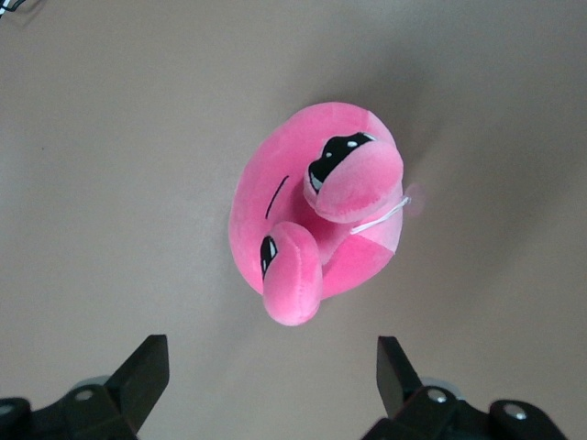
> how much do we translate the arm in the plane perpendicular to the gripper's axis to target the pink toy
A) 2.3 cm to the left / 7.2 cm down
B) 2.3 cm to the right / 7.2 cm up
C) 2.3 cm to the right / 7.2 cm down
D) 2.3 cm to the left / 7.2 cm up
B) 2.3 cm to the right / 7.2 cm up
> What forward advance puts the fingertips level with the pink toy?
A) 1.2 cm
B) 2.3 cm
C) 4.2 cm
C) 4.2 cm
